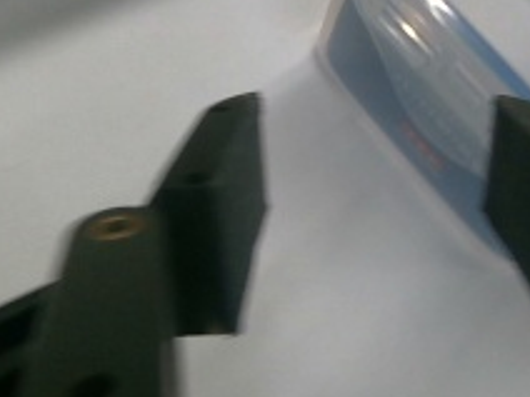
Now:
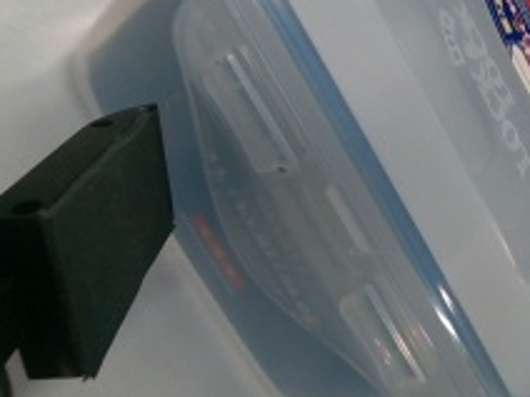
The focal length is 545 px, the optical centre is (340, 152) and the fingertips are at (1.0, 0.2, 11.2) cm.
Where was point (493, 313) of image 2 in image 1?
out of view
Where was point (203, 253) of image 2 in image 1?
[414, 151]
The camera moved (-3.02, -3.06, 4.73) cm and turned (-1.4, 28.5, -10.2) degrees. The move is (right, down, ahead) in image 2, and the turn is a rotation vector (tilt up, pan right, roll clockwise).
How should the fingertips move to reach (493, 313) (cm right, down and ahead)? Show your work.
Match in image 1: out of view, so can't triangulate
Depth by eye: about 10.4 cm
Right of the camera = (x - centre x) * depth / focal length = (493 - 340) * 10.4 / 545 = 2.9 cm
Down from the camera = (y - centre y) * depth / focal length = (313 - 152) * 10.4 / 545 = 3.1 cm
Offset = (right, down, depth) - fingertips = (2.9, 3.1, 10.4) - (1.0, 0.2, 11.2) = (1.9, 2.9, -0.8) cm
Would closing now pinch that exact spot? no
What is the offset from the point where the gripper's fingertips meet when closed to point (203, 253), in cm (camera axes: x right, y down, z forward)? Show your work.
Match in image 1: (414, 151)
Lens distortion: small
Without the rotation = (414, 151) rotated by (1.4, -28.5, 10.2) degrees = (135, 125)
Parallax in y = 125 - 253 = -128 px
Pixels from centre = 125 - 152 = -27 px
Depth = (focal length * move down - pixels from centre * move ahead) / parallax = (545 * (-3.06) - (-27) * 4.73) / (-128) = (-1667.7 - (-127.71)) / (-128) = -1539.99 / (-128) = 12.0 cm
Right of the camera = (x - centre x) * depth / focal length = (203 - 340) * 12.0 / 545 = -3.0 cm
Down from the camera = (y - centre y) * depth / focal length = (253 - 152) * 12.0 / 545 = 2.2 cm
Offset = (right, down, depth) - fingertips = (-3.0, 2.2, 12.0) - (1.0, 0.2, 11.2) = (-4.0, 2.0, 0.8) cm
Would closing now pinch that exact spot? no
